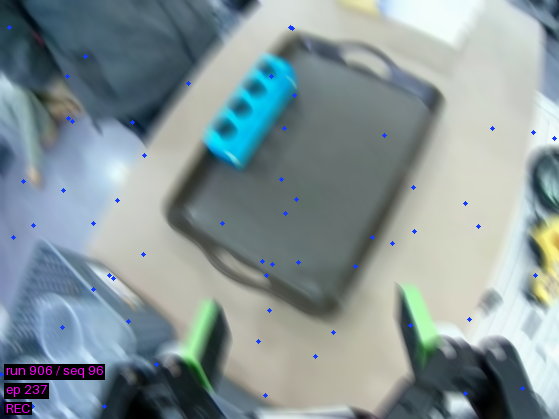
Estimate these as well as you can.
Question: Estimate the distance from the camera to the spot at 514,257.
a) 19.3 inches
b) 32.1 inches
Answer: a

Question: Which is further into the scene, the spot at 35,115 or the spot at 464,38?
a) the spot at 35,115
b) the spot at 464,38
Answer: a

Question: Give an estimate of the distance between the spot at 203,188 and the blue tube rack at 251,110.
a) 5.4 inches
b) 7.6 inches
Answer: a

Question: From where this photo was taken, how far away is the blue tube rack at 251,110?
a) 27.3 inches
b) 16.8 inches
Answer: b

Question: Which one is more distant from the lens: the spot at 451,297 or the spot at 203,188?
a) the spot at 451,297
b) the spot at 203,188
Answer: b

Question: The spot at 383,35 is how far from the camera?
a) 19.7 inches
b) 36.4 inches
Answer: a

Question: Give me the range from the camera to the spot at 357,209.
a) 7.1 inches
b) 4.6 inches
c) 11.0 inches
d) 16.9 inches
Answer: d

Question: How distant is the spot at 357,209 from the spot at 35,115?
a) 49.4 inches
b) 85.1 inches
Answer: b

